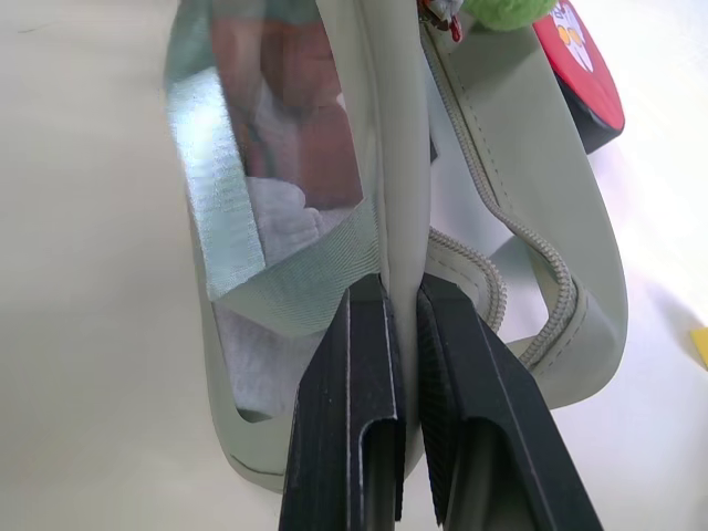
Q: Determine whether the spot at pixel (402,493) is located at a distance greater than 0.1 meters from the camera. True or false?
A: False
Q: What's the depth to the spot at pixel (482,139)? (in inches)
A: 5.8 inches
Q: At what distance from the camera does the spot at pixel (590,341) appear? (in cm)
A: 9.4 centimeters
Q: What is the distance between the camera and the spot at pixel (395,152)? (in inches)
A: 3.2 inches
